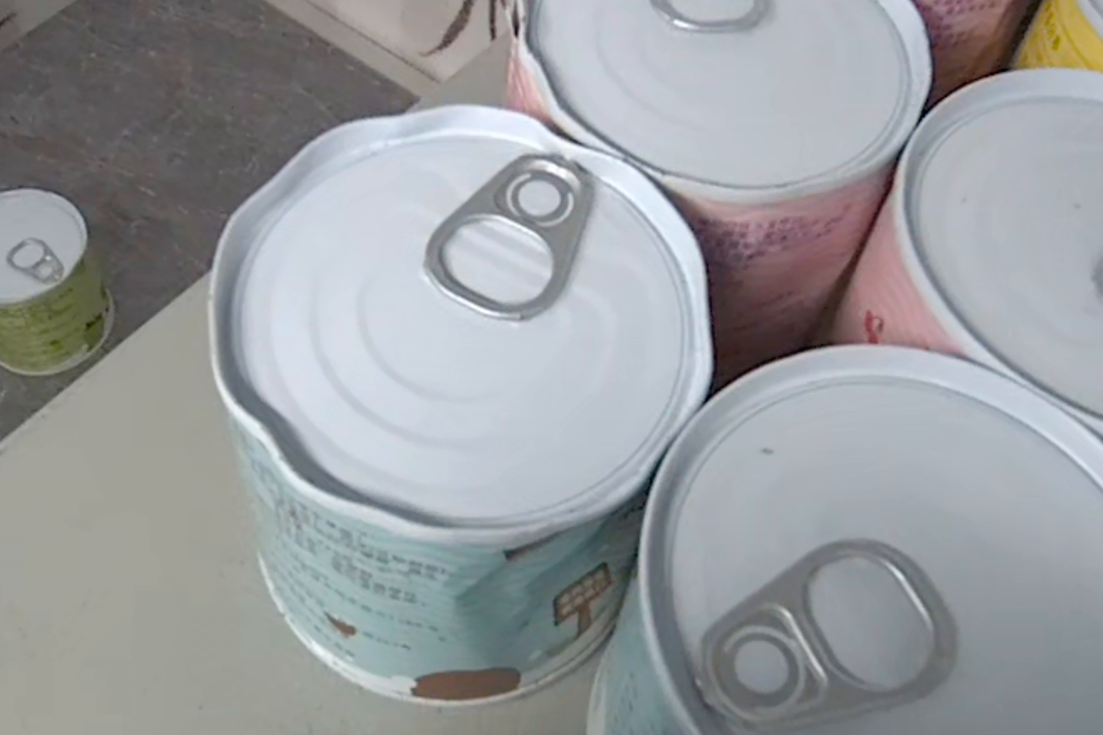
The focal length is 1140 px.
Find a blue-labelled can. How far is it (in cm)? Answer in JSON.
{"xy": [460, 323], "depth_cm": 16.9}
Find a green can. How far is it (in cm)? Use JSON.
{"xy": [12, 252], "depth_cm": 61.7}
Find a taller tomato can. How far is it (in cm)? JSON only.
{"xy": [717, 42], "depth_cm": 20.5}
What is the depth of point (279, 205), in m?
0.177
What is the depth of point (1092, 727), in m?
0.142
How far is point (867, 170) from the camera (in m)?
0.190
